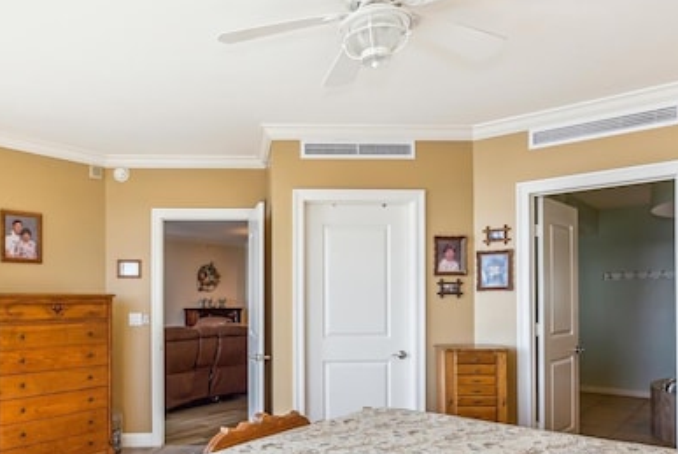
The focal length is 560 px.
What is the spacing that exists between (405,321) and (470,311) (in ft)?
1.53

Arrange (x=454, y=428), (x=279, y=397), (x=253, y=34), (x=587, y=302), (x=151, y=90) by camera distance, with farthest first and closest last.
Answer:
(x=587, y=302), (x=279, y=397), (x=151, y=90), (x=454, y=428), (x=253, y=34)

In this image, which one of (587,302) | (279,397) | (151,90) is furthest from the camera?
(587,302)

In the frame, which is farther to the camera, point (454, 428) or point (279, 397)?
point (279, 397)

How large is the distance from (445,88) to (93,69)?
1.95 meters

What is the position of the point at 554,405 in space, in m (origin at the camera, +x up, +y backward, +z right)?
(-1.27, -4.07, 1.49)

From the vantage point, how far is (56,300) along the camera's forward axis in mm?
3597

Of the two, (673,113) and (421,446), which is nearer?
(421,446)

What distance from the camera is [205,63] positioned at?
9.36ft

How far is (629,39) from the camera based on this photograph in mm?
2881

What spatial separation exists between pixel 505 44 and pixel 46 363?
3.34 m

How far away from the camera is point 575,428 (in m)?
4.43

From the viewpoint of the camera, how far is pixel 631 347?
734 cm

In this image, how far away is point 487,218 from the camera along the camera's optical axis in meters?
4.15

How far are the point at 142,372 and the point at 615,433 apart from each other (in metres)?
4.22

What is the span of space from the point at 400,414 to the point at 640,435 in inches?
142

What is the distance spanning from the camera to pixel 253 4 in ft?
7.62

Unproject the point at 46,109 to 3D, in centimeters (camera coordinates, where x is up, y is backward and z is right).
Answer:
(75, -345, -187)

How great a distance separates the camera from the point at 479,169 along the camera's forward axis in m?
4.21

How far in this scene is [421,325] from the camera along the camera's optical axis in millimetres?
4008

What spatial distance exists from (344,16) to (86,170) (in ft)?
10.5

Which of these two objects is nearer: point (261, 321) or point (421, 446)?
point (421, 446)

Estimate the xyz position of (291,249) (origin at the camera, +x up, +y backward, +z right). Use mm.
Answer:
(-166, -3928, -345)
